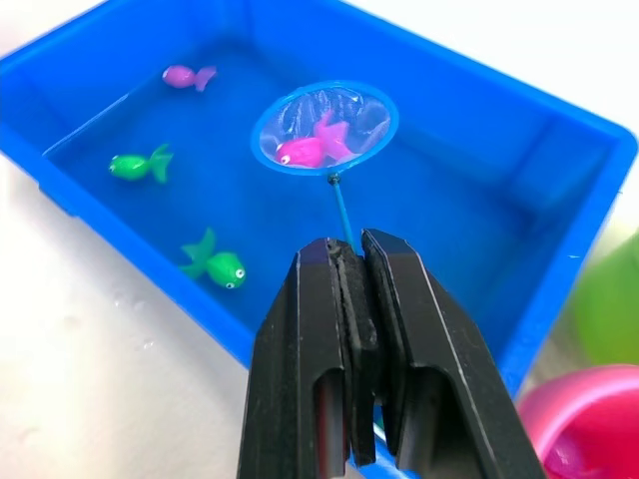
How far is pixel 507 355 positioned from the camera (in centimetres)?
13.9

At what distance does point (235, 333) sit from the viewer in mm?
151

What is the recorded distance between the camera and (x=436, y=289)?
0.068m

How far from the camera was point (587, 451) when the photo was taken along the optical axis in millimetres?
163

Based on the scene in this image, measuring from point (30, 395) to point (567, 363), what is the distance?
273 mm

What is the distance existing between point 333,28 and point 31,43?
0.187 metres

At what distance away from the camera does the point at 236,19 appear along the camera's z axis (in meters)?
0.307

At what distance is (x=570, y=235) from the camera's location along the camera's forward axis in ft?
0.551

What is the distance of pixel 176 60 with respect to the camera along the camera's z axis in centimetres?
30.4

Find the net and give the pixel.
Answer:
(324, 126)

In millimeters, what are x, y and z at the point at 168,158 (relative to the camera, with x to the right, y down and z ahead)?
(-100, -52, 258)

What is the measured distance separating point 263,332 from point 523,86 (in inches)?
8.31

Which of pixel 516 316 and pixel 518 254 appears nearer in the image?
pixel 516 316

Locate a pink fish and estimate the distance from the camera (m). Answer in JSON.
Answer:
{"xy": [312, 149], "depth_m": 0.200}

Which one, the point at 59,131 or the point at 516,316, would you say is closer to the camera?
the point at 516,316

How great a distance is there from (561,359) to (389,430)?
0.565 feet

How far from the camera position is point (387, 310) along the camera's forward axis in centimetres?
6.4

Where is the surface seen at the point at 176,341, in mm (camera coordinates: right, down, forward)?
(-78, 57, 211)
